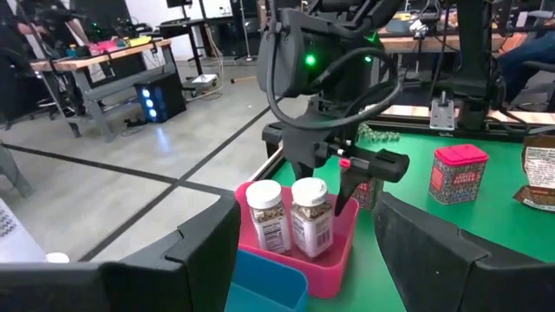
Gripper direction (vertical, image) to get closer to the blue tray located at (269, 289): down.
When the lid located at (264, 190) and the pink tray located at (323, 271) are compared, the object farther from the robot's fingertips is the lid.
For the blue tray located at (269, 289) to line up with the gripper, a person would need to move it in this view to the right.
